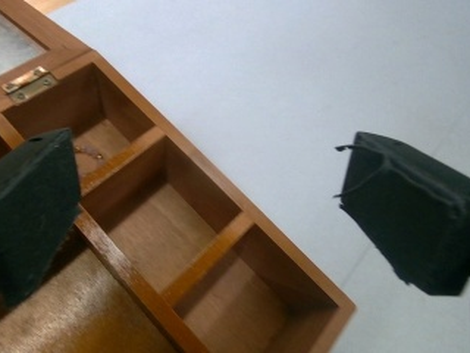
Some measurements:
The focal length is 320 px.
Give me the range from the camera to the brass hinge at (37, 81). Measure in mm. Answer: 172
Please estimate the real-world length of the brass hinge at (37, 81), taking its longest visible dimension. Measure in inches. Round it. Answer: 1
